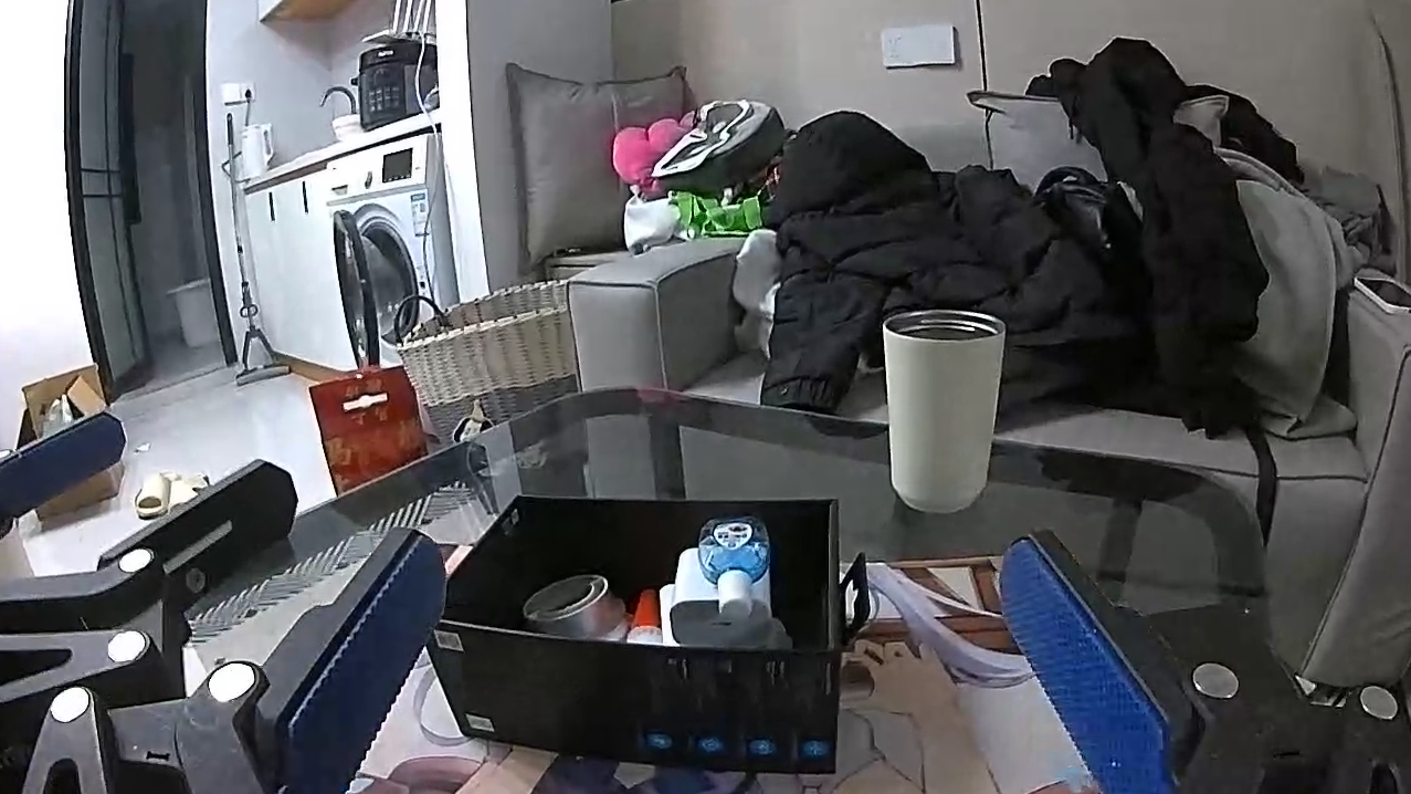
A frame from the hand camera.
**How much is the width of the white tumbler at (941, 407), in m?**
about 0.074 meters

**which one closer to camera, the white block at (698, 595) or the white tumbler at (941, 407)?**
the white block

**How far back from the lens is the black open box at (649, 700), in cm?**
about 23.8 centimeters

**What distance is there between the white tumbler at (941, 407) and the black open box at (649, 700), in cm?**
about 27.0 centimeters

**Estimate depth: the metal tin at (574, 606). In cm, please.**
about 32.2 centimeters

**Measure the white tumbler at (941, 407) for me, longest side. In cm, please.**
about 14.5 centimeters

